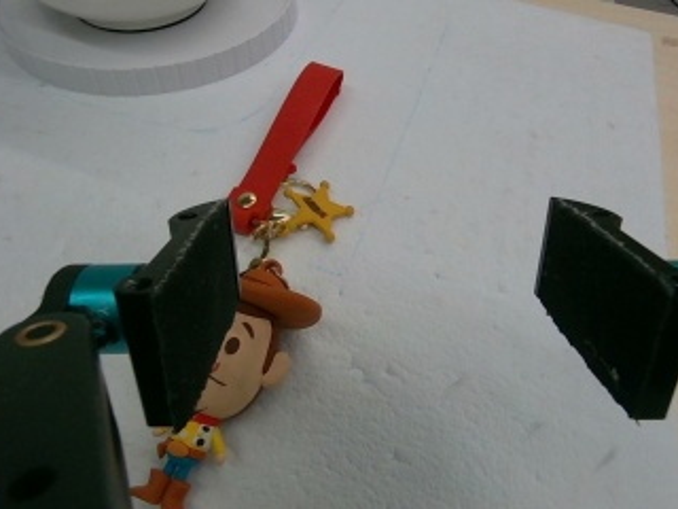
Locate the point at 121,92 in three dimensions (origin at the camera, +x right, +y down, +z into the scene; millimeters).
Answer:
(-110, -82, 235)

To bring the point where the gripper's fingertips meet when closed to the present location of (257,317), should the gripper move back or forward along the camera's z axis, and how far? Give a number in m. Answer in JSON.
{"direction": "forward", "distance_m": 0.029}

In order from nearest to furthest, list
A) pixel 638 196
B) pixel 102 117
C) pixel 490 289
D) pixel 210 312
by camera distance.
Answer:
pixel 210 312
pixel 490 289
pixel 638 196
pixel 102 117

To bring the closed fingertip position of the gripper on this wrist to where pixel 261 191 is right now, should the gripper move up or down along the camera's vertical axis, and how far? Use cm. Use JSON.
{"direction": "up", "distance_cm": 3.2}

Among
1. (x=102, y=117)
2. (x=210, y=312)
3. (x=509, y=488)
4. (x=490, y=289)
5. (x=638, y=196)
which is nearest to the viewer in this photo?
(x=210, y=312)

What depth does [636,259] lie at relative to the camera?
0.260 ft

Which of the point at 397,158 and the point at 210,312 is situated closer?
the point at 210,312

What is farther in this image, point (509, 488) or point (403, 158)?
point (403, 158)

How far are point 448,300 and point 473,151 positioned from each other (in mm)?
85

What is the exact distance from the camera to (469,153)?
21.7 cm

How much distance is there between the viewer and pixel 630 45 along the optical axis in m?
0.280

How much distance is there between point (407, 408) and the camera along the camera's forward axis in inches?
5.78

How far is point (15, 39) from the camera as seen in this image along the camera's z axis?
0.241 m

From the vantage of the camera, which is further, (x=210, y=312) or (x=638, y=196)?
(x=638, y=196)

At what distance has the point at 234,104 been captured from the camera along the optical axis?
0.234m

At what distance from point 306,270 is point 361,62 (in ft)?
0.470

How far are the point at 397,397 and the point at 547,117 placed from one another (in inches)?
6.72

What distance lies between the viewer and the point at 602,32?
28.8 cm

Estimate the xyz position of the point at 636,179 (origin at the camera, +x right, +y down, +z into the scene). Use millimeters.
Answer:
(139, -35, 210)

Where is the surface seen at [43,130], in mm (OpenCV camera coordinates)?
(-139, -58, 219)

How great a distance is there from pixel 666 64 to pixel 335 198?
22.9cm

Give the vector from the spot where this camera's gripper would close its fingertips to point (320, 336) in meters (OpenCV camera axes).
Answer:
(-0.018, 0.022, 0.049)

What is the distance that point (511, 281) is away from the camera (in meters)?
0.176

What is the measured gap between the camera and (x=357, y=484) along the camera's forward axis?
133mm

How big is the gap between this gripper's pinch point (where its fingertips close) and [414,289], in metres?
0.063

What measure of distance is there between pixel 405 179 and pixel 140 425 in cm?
14.0
